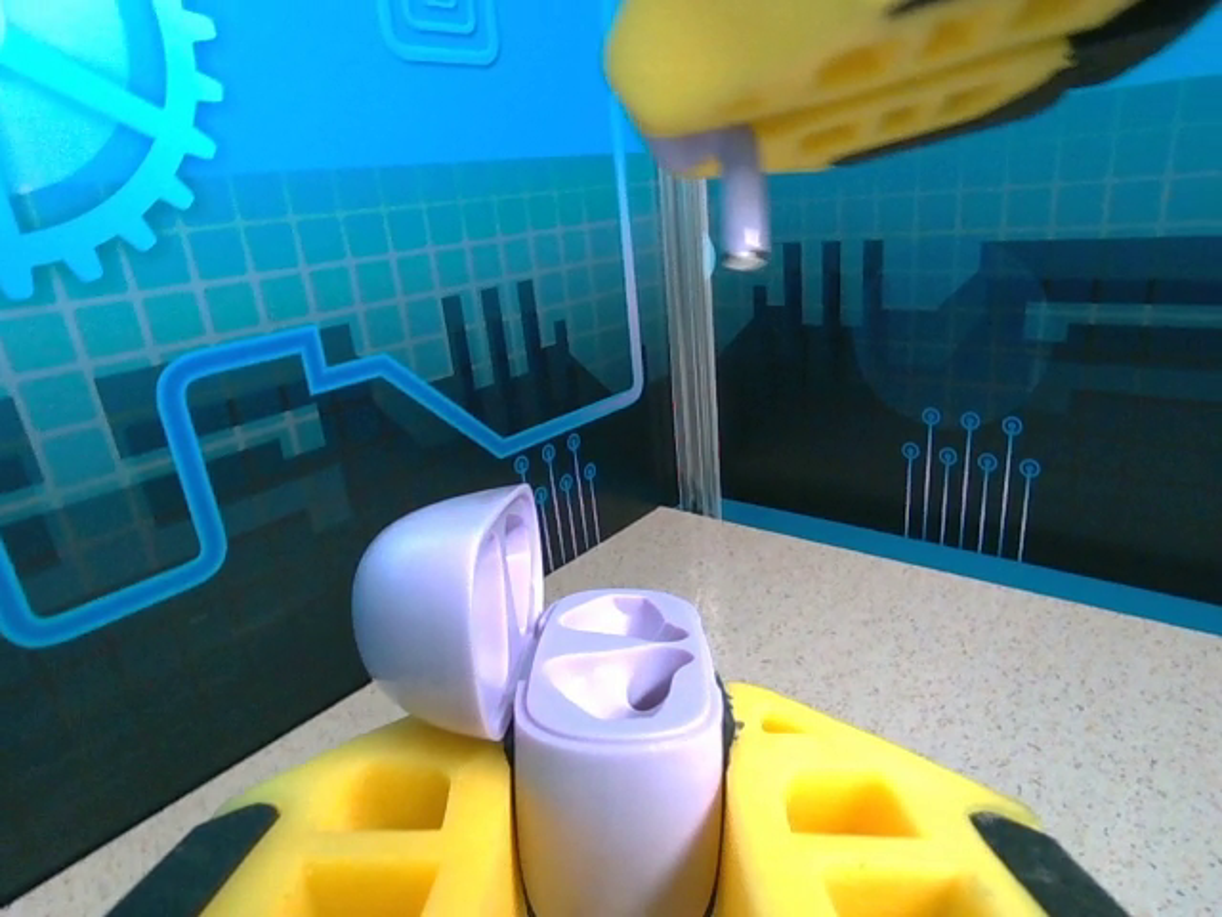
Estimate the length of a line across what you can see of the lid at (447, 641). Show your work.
Real size ≈ 2.3 cm
Endpoints: (447, 501), (447, 728)
Size in pixels = 728 − 501 = 227 px
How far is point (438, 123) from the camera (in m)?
0.600
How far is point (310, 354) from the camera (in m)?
0.548
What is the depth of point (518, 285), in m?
0.689
